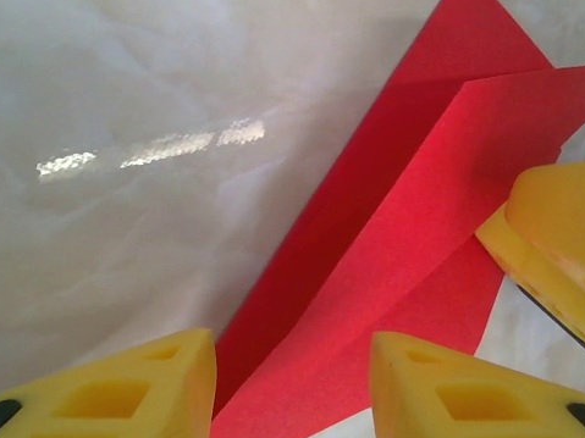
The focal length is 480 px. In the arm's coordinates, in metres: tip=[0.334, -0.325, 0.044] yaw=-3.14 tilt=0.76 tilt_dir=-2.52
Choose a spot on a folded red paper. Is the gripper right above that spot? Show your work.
Folded red paper: pixel (396, 236)
Where the gripper would land: (219, 314)
Error right in the image ≈ 0.032 m
Error up in the image ≈ 0.020 m
Image right, in the arm's axes = (cos(yaw), sin(yaw)) = (cos(-3.14), sin(-3.14)) = (-1.000, -0.002)
Image up, in the arm's axes = (-sin(yaw), cos(yaw)) = (0.002, -1.000)
Move = error right × image right + error up × image up = 0.032 × (-1.000, -0.002) + 0.020 × (0.002, -1.000) = (-0.032, -0.020) m
Goal = tip + move = (0.334, -0.325) + (-0.032, -0.020) = (0.302, -0.345) m
Length of the move = √((-0.032)² + (-0.020)²) = 0.038 m
Lined up (within 0.02 m)? 0.038 ≥ 0.02, so no
